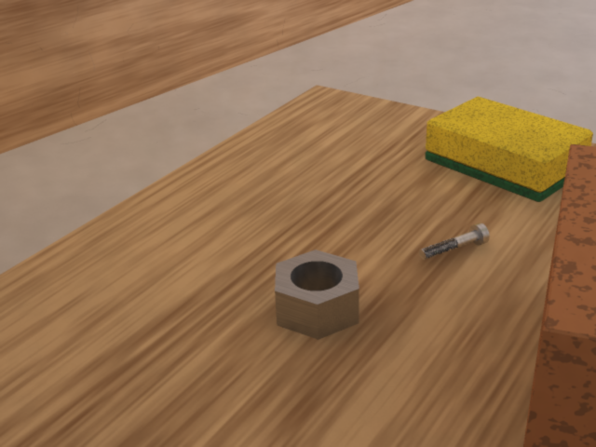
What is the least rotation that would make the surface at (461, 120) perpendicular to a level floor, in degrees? Around 90 degrees.
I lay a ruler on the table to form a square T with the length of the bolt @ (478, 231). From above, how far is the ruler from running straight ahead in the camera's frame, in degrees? Around 29 degrees.
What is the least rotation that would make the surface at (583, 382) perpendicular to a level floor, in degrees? Around 0 degrees.
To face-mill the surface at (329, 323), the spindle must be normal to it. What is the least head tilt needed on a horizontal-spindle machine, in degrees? Around 0 degrees.
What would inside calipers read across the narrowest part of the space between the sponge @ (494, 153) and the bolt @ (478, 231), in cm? Around 6 centimetres.
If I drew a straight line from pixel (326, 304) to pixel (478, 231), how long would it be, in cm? Around 11 centimetres.
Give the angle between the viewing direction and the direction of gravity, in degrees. Around 59 degrees.
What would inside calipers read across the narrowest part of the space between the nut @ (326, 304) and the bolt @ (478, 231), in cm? Around 4 centimetres.
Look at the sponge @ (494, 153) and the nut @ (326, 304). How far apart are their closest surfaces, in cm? Around 14 centimetres.
